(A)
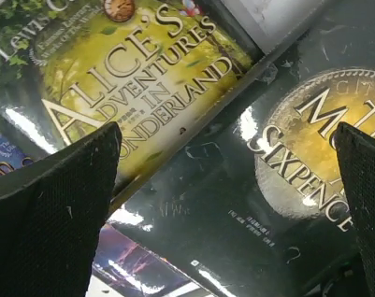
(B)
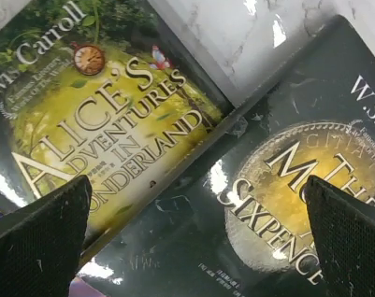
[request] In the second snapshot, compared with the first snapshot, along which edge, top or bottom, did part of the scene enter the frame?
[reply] Top
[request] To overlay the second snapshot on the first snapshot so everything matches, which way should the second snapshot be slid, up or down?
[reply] Up
